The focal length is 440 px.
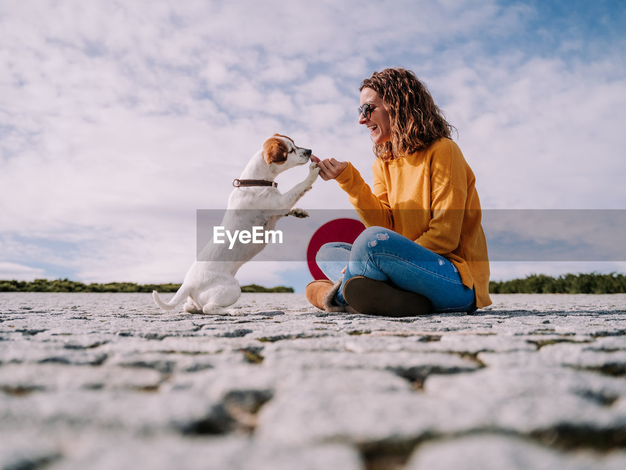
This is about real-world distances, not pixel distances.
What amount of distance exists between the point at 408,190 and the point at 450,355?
2.63m

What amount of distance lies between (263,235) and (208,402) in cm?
357

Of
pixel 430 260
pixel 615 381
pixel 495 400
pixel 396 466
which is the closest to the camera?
pixel 396 466

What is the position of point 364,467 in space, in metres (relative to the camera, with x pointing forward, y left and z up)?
(0.75, -0.09, -0.40)

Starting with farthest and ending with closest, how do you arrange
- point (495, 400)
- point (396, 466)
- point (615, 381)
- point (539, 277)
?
point (539, 277) > point (615, 381) > point (495, 400) > point (396, 466)

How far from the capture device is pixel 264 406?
102 cm

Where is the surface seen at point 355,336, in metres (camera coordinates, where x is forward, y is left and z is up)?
(2.16, -0.21, -0.50)

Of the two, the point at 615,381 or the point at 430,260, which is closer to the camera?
the point at 615,381

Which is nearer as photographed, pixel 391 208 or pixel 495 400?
pixel 495 400

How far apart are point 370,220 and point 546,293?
9.58 m

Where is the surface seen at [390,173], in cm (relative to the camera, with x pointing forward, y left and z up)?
(447, -79, 62)

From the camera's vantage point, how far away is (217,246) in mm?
4294

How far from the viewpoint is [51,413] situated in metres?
0.92

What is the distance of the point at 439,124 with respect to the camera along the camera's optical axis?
4.17 m

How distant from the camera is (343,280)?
3683 millimetres

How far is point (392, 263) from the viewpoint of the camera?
10.9 feet

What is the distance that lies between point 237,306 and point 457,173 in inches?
145

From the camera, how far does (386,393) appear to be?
3.52 ft

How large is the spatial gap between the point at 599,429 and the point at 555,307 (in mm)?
4910

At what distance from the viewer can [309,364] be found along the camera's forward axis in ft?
4.64

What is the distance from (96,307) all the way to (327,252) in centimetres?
336

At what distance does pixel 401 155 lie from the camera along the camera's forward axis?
4.10 meters

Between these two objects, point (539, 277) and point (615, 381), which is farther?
point (539, 277)
